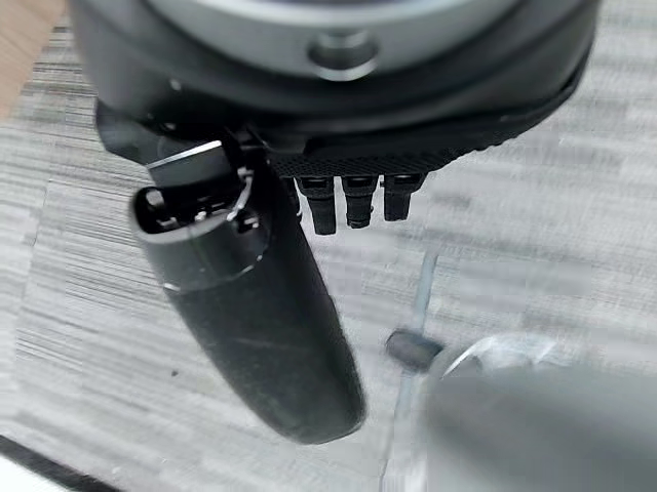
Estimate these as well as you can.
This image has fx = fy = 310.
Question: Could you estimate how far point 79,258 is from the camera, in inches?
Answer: Depth: 31.4 in.

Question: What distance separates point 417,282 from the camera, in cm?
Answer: Looks like 59.0 cm.

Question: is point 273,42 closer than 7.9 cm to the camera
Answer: Yes

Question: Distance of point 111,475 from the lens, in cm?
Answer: 74.5 cm.

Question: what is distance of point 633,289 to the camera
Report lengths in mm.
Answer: Roughly 516 mm from the viewpoint.

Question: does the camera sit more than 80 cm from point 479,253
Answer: No

